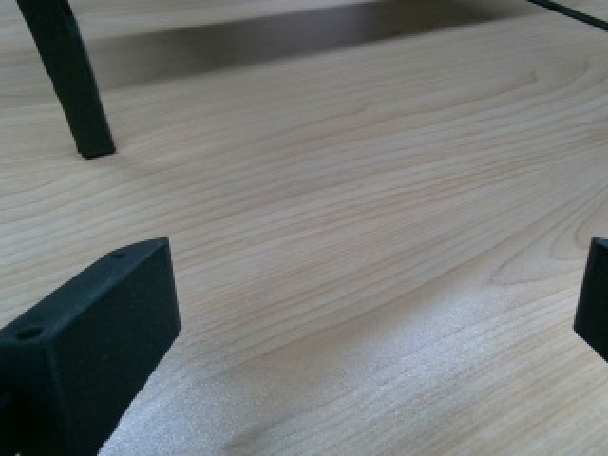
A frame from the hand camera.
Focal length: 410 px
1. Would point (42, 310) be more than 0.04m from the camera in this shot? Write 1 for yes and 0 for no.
1
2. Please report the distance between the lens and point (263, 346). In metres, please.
0.16m
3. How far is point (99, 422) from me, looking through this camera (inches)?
3in
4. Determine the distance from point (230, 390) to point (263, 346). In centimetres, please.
2cm
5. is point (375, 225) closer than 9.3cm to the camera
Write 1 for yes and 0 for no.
0
